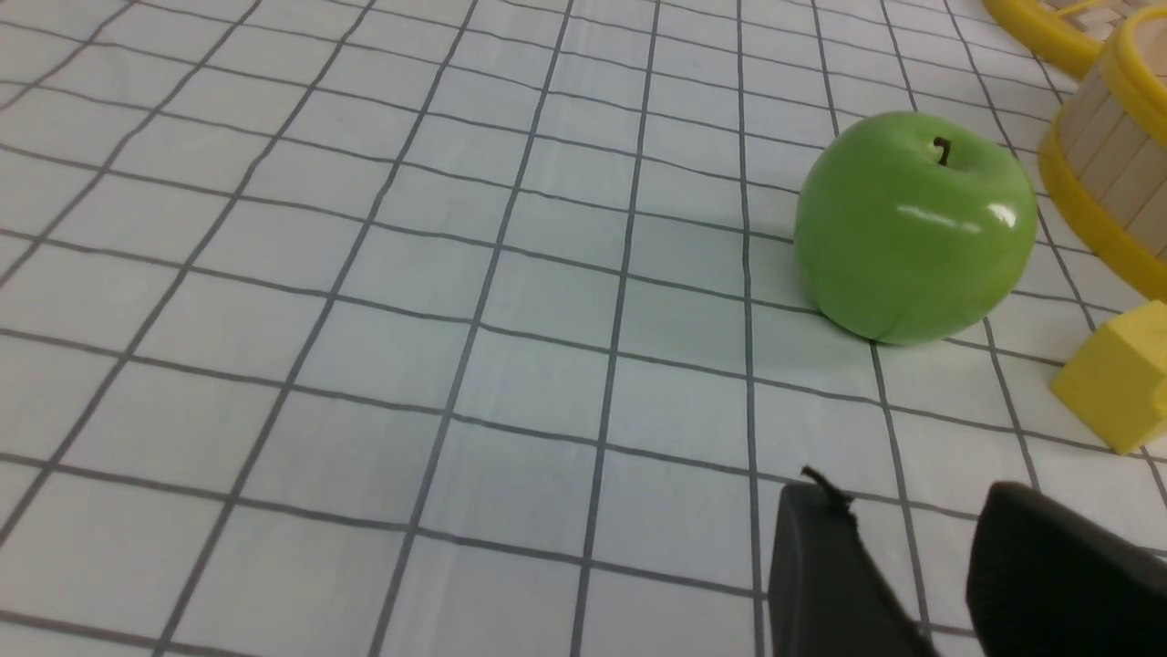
the green apple at (917, 203)_width = 3.0 inches.
the green apple at (917, 203) observed depth = 10.2 inches.
